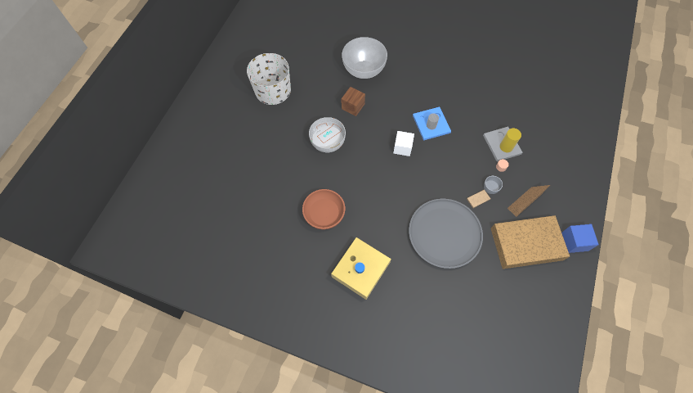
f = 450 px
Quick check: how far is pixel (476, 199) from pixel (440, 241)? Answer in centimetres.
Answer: 14.2
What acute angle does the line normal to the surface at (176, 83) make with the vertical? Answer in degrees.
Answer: 90
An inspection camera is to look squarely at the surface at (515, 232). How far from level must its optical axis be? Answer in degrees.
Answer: 90
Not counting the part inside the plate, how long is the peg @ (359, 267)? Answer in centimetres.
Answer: 1.3
